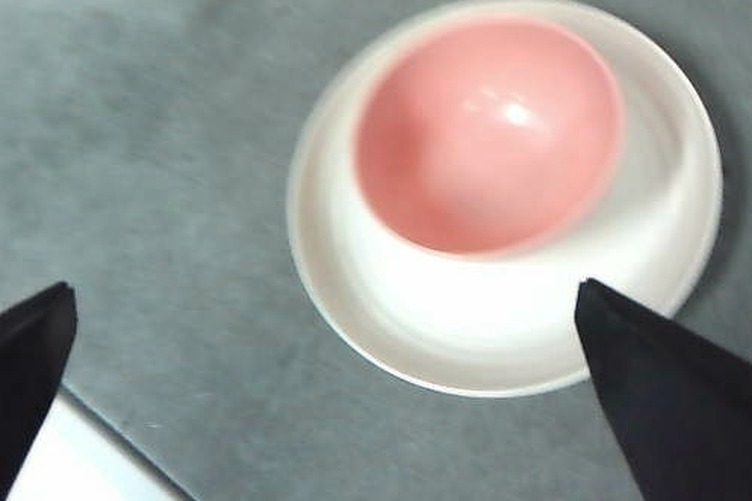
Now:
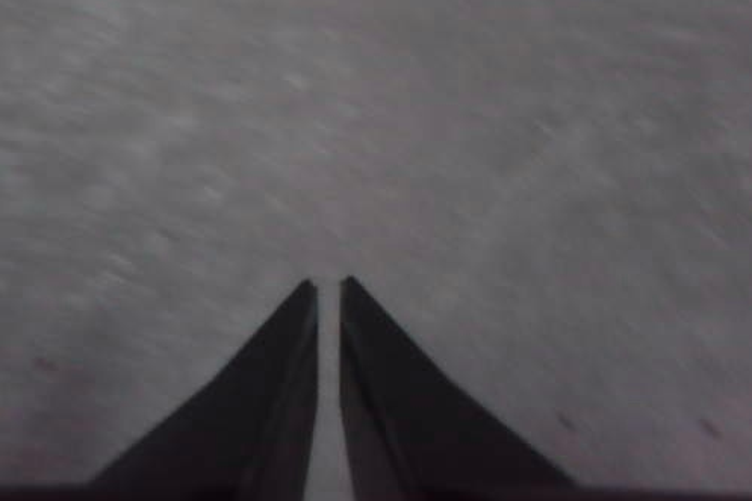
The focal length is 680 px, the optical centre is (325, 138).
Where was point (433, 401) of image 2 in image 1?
on the gripper
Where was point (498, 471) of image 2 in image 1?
on the gripper
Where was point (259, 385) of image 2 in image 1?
on the gripper
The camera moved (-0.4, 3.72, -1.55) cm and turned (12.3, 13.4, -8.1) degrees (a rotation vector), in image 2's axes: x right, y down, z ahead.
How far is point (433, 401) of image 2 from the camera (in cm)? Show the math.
In image 1: it moves with the camera, so can't triangulate
Depth by eye ≈ 8.1 cm
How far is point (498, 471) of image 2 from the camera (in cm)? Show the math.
In image 1: it moves with the camera, so can't triangulate
Depth by eye ≈ 7.2 cm
